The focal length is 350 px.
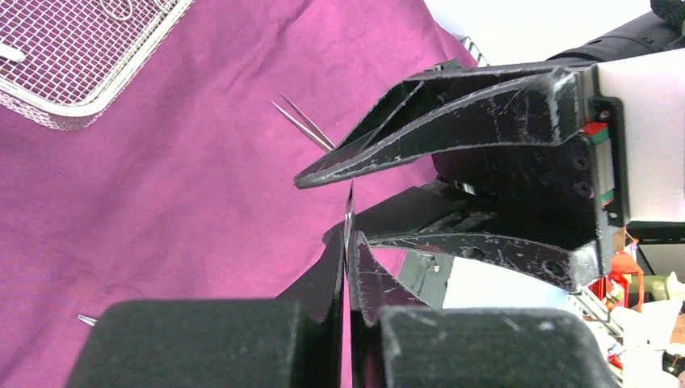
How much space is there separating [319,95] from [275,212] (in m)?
0.158

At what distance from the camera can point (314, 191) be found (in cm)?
40.7

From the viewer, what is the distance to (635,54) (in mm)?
142

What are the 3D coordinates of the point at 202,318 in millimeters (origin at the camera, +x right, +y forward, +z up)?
(-14, 32, -12)

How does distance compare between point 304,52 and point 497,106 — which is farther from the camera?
point 304,52

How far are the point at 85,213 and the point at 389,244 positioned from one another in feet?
0.821

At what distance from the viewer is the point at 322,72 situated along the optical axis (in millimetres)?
438

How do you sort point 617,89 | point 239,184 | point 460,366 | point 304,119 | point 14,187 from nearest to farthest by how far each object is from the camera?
point 460,366
point 617,89
point 14,187
point 239,184
point 304,119

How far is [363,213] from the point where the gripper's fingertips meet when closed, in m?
0.050

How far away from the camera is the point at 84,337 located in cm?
26.2

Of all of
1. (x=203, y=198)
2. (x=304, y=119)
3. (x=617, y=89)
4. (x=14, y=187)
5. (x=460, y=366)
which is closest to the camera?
(x=460, y=366)

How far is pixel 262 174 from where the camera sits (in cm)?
37.0

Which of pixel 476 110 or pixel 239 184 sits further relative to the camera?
pixel 239 184

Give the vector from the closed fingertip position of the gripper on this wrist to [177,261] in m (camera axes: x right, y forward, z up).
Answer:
(-0.152, 0.159, -0.041)

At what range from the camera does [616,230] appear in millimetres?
132

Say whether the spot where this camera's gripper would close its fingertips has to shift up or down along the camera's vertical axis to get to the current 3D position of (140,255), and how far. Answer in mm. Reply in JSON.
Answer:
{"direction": "down", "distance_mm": 32}

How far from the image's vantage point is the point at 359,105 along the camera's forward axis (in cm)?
47.1

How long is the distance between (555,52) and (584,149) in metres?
0.654

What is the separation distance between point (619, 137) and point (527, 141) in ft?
0.102

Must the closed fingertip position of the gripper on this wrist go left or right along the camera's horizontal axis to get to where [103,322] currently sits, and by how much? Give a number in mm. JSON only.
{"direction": "left", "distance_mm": 23}

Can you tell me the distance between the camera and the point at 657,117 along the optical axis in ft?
0.348

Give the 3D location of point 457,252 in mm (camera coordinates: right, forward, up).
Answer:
(50, 159, -27)

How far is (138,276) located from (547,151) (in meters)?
0.308

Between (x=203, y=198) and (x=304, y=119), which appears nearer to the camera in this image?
(x=203, y=198)

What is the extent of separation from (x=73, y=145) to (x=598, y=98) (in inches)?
13.44

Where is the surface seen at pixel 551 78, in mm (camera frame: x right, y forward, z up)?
(61, 103, 34)

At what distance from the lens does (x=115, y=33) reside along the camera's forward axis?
0.303m
